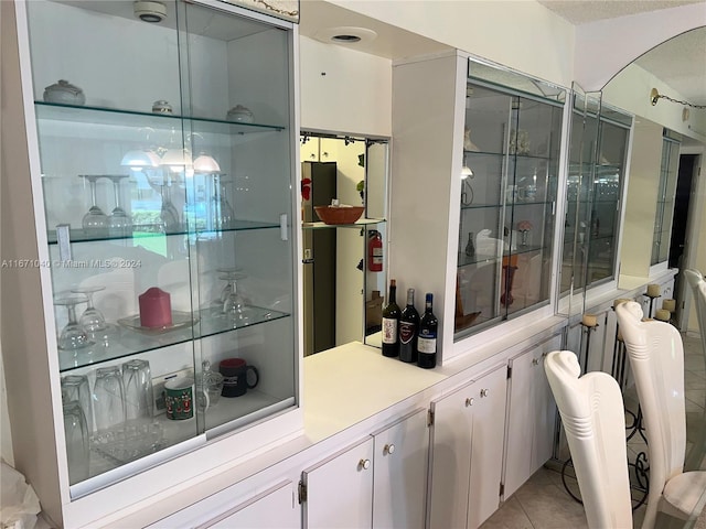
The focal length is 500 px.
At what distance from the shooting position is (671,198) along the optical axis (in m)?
3.08

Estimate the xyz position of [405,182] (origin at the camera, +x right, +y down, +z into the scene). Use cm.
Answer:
(24, -37, 226)

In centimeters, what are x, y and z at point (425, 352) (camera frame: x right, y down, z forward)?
(31, 37, 214)

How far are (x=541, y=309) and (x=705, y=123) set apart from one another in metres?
1.43

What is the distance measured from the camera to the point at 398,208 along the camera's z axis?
2.30 metres

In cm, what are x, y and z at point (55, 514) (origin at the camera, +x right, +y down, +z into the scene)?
(-68, 57, 115)

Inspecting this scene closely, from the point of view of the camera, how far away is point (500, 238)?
2729mm

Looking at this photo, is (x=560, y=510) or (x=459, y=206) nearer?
(x=459, y=206)

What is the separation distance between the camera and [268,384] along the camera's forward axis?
166 cm

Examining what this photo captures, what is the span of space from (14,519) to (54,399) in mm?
323

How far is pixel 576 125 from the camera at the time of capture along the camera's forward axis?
115 inches

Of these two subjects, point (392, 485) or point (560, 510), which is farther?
point (560, 510)

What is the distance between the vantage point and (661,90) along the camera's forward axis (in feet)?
9.91

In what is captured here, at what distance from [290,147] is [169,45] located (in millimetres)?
456

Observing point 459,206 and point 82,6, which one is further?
point 459,206

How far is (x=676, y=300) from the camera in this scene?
118 inches

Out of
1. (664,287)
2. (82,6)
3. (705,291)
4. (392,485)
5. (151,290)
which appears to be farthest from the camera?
(664,287)

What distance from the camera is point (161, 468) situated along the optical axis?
4.17ft

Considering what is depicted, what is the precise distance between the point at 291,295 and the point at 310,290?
3.70 ft

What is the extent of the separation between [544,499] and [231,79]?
2654mm

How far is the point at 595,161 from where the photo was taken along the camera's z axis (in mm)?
3096

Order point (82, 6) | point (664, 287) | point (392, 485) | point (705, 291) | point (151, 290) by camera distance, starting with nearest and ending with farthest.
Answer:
point (82, 6) < point (151, 290) < point (392, 485) < point (705, 291) < point (664, 287)

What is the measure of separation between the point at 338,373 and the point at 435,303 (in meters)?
0.52
